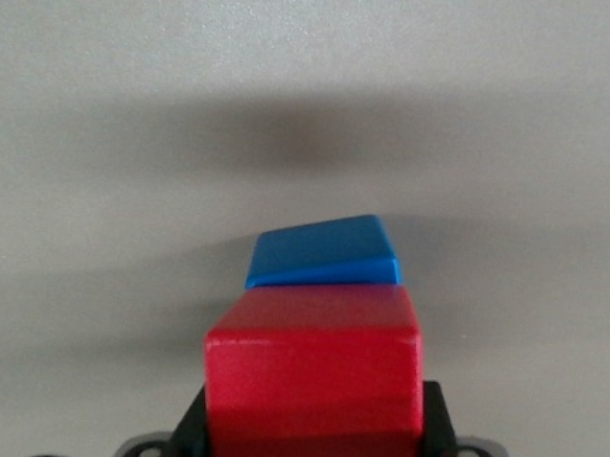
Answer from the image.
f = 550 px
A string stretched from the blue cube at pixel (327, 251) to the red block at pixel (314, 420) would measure 7.0 cm.
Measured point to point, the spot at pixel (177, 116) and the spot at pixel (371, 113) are 7.2 cm apart.
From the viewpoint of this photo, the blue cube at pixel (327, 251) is 18.9 cm away.
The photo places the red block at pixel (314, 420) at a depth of 13.0 cm.
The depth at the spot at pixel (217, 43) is 19.9 cm.
